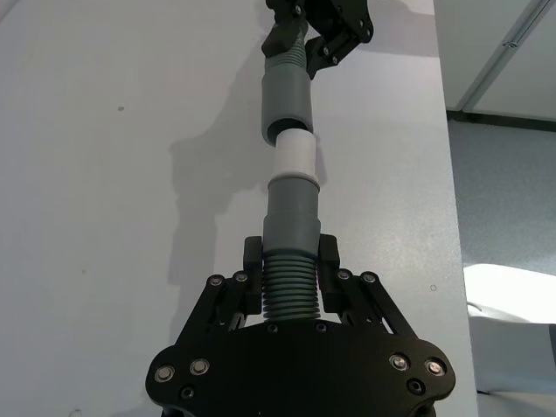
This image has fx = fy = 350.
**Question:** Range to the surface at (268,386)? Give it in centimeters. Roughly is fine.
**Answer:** I'd say 10 cm.

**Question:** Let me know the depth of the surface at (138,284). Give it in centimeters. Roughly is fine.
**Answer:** Approximately 22 cm.

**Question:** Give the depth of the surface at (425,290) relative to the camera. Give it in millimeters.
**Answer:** Approximately 254 mm.

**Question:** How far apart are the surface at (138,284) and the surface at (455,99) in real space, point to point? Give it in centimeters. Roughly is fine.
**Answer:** Somewhere around 137 cm.

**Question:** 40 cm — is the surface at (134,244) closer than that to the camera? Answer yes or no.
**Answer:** yes

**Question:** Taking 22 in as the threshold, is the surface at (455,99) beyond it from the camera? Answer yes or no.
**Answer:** yes

